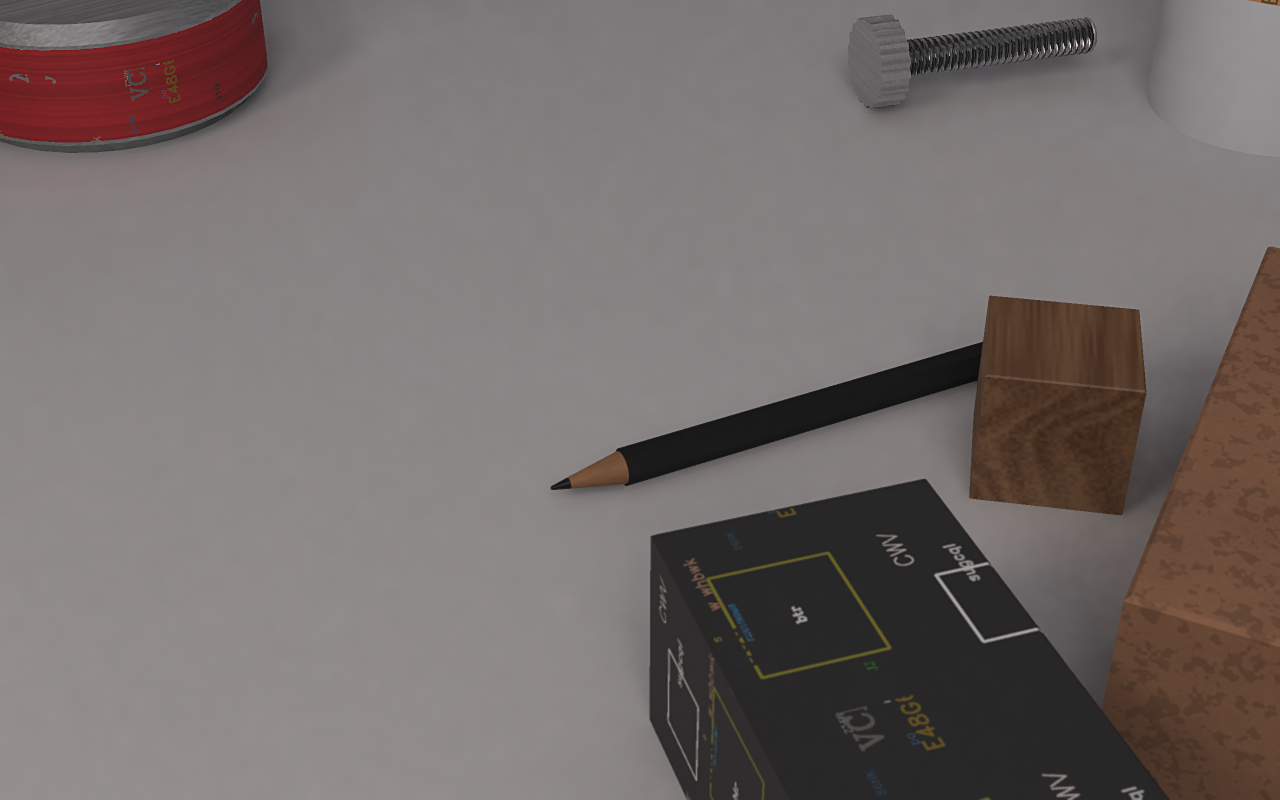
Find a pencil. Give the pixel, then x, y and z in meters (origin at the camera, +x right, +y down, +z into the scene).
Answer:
(779, 420), at (0.027, 0.004, 0.352)

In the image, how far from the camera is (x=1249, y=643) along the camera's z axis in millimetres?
251

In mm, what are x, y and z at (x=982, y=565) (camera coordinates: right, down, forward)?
(50, 24, 263)

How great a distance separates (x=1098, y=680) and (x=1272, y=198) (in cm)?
18.7

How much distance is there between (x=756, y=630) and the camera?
25.1 centimetres

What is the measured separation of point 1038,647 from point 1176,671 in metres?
0.026

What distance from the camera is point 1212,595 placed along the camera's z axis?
25.7cm

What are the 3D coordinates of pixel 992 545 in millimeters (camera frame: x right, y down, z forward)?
(65, 27, 330)

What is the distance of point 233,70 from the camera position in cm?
46.8

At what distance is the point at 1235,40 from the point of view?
44.7 cm

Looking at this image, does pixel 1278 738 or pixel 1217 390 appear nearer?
pixel 1278 738

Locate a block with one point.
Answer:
[1057,405]

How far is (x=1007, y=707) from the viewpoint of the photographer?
0.239m

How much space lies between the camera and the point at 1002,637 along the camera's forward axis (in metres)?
0.250

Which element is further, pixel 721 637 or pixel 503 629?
pixel 503 629

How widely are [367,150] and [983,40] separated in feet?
0.547

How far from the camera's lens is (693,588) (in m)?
0.259

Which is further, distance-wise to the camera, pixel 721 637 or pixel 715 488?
pixel 715 488

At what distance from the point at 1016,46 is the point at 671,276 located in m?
0.138
